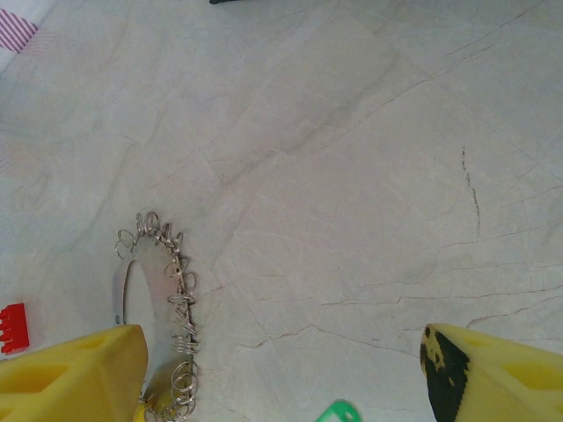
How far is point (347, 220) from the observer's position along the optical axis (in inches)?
8.32

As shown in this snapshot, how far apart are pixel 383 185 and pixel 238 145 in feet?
0.392

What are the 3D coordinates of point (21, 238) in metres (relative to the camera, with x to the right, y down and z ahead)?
(-0.389, 0.040, 0.520)

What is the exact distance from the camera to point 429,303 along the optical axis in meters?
0.182

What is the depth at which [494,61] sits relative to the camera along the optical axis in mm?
169

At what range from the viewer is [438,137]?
0.601 feet

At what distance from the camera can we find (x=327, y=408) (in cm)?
21.2

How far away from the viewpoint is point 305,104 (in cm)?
23.3

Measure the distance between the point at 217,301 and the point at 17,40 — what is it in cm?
58.1

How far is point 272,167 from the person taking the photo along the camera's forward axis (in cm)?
24.7

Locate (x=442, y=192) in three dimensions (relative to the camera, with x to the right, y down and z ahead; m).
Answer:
(0.086, -0.010, 0.181)

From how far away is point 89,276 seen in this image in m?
0.393

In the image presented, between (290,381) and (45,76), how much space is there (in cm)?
53.6

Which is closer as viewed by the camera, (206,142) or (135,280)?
(206,142)

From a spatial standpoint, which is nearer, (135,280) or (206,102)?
(206,102)

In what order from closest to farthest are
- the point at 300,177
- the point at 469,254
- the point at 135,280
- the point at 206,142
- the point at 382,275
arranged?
1. the point at 469,254
2. the point at 382,275
3. the point at 300,177
4. the point at 206,142
5. the point at 135,280

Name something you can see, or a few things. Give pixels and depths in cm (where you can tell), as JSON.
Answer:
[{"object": "red block", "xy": [13, 328], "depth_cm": 48.1}, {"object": "keyring", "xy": [180, 308]}, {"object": "green key", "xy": [339, 411]}]

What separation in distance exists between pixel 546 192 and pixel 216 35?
0.259 meters
